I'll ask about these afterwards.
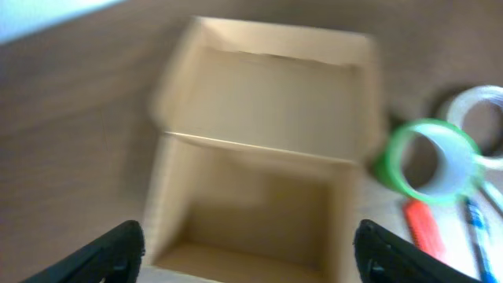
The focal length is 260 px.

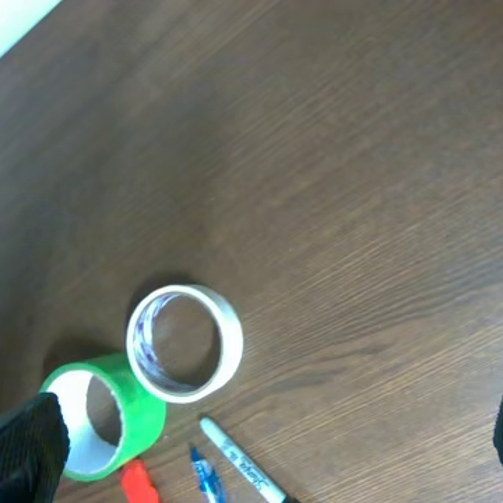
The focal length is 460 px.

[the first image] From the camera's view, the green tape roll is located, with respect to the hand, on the right.
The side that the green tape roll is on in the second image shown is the left.
